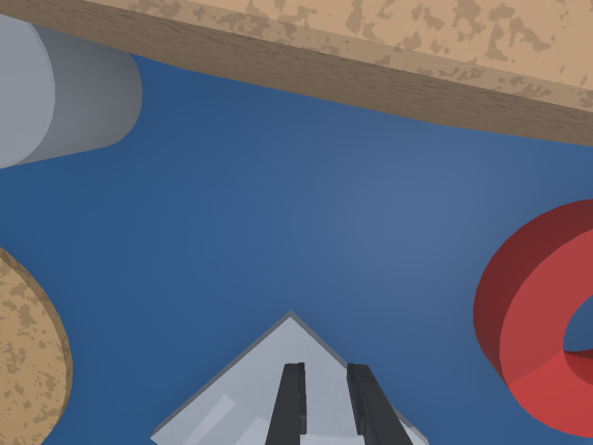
Euclidean distance to the roll of tape located at 540,311 from fingertips: 5.8 centimeters.
Own-frame vertical end effector shift toward the cylinder located at 35,92: Up.
gripper tip distance to the tile located at 243,411: 3.5 centimeters.
hand move to the spot at pixel 15,207: Left: 9.1 centimeters, up: 4.4 centimeters, forward: 1.5 centimeters.
L/R of the cylinder located at 35,92 w.r.t. gripper: Left.
TCP approach distance the spot at pixel 398,358: 1.3 centimeters.
L/R offset from the fingertips to the spot at pixel 398,358: Right: 2.4 centimeters.
